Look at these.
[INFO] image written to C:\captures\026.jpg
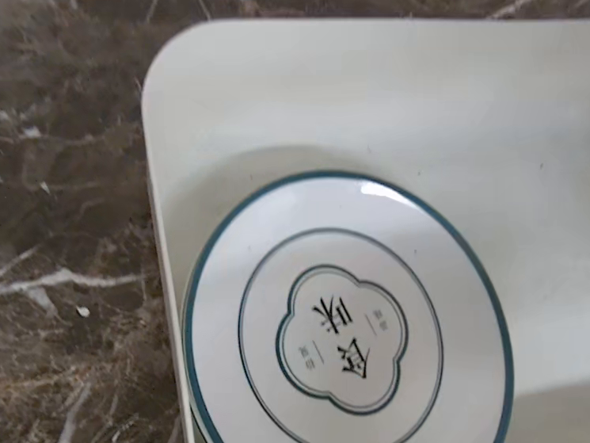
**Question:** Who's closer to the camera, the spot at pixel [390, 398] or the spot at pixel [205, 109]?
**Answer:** Going with the spot at pixel [390, 398].

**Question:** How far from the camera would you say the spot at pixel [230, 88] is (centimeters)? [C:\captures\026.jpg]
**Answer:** The depth is 31.8 centimeters.

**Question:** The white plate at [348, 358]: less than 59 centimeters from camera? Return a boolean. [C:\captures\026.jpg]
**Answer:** true

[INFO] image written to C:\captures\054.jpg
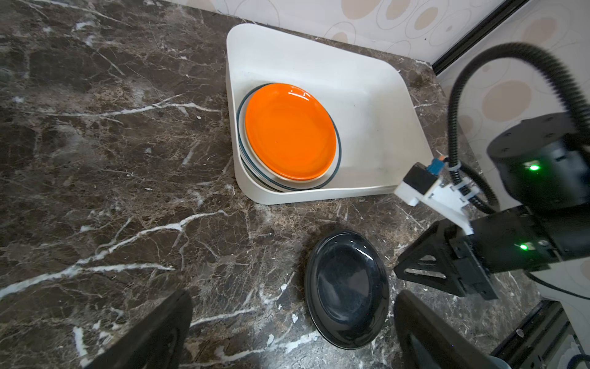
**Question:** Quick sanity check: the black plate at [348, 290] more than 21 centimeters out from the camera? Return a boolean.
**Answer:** true

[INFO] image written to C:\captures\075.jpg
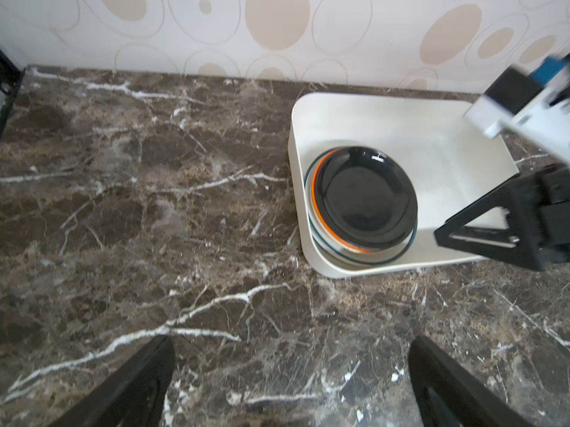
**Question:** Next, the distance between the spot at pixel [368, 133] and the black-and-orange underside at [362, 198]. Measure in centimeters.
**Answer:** Around 15.6 centimeters, point to point.

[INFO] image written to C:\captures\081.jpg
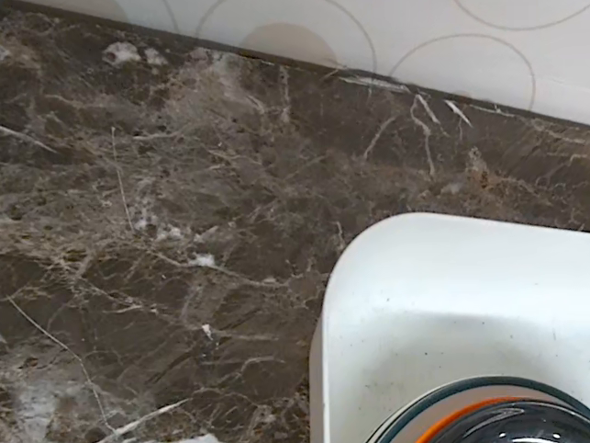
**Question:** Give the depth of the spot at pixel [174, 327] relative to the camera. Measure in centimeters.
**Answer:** Approximately 32.0 centimeters.

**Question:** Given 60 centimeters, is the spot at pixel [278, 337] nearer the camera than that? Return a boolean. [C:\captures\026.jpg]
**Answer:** true

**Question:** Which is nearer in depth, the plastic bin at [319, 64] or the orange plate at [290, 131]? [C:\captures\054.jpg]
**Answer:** I'd say the orange plate.

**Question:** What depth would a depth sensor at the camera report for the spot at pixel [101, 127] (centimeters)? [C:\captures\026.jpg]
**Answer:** Estimated at 31.9 centimeters.

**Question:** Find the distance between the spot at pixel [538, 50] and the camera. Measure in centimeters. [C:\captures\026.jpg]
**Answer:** Its depth is about 36.2 centimeters.

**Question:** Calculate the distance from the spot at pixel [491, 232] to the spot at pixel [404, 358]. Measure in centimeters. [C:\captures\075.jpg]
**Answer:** Estimated: 19.1 centimeters.

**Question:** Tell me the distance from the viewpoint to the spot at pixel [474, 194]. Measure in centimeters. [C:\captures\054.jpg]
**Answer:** Roughly 24.1 centimeters from the viewpoint.

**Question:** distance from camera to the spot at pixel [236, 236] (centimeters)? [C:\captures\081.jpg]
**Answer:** About 34.3 centimeters from the camera.

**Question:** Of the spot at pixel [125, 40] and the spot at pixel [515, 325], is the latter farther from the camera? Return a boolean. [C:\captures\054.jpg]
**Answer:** true

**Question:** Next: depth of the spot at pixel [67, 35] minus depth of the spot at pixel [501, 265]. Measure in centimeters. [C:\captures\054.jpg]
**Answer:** It's 6.2 centimeters deeper.

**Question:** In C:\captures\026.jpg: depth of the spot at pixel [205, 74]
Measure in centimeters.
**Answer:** Close to 30.0 centimeters.

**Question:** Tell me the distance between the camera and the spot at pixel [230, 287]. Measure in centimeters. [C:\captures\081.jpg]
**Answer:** The camera is 33.2 centimeters from the spot at pixel [230, 287].

